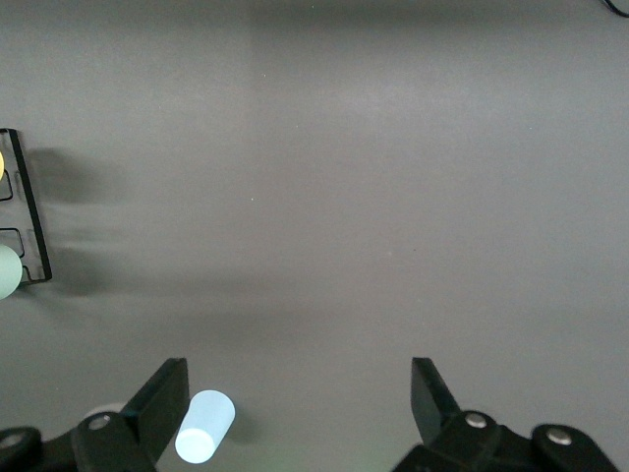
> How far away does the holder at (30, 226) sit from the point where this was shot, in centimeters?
approximately 57.0 cm
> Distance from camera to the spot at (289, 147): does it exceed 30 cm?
yep
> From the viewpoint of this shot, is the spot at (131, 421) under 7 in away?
yep
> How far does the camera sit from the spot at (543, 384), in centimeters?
approximately 60.3 cm
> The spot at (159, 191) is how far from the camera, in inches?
approximately 21.9 in
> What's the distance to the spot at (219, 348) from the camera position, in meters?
approximately 0.603 m
